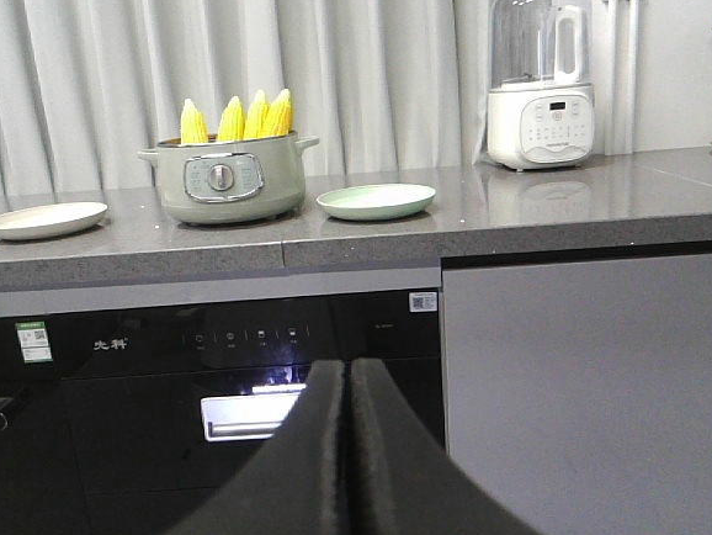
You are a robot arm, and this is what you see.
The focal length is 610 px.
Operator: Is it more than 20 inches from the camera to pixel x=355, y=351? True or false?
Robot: True
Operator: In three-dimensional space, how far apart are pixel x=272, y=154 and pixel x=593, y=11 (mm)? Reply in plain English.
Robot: A string stretched from pixel x=272, y=154 to pixel x=593, y=11 would measure 851 millimeters.
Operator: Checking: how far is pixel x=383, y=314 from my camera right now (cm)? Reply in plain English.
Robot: Seen from the camera, pixel x=383, y=314 lies at a depth of 91.1 centimeters.
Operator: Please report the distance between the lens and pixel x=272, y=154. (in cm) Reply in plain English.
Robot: Looking through the camera, pixel x=272, y=154 is about 96.0 centimeters away.
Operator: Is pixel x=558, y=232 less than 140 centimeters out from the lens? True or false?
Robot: True
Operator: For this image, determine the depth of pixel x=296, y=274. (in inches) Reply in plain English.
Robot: The range from the camera to pixel x=296, y=274 is 35.0 inches.
